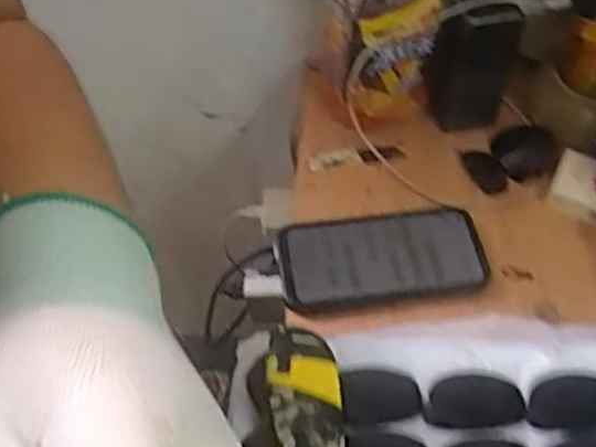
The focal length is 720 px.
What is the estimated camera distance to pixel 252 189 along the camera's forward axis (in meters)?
0.924

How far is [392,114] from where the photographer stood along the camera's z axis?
657 millimetres

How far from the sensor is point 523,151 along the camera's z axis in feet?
2.191

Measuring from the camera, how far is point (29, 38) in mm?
347

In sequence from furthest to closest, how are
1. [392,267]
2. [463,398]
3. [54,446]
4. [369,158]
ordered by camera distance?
[369,158]
[392,267]
[463,398]
[54,446]

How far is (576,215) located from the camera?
610 mm

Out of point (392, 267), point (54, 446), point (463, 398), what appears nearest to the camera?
point (54, 446)

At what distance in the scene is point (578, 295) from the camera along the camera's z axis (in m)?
0.563

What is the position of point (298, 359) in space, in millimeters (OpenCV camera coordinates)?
(1, 71, 378)

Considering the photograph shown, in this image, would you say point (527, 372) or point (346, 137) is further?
point (346, 137)

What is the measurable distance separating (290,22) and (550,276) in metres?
0.336

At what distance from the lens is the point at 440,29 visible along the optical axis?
59.3 cm

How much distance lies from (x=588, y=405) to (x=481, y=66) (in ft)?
1.060

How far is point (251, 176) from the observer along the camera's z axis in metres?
0.909

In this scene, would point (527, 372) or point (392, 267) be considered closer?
point (527, 372)

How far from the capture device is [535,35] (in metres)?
0.688

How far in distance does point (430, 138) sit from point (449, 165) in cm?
3.4

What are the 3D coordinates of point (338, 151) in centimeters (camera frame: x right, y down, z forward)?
(3.8, -6.7, 65.8)

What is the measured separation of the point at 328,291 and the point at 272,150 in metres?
0.347

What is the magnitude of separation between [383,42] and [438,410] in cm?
31.4

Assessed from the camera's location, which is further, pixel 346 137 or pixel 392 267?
pixel 346 137

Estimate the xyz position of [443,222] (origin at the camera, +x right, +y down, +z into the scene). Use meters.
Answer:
(0.125, -0.001, 0.608)

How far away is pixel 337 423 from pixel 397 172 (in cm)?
31.8
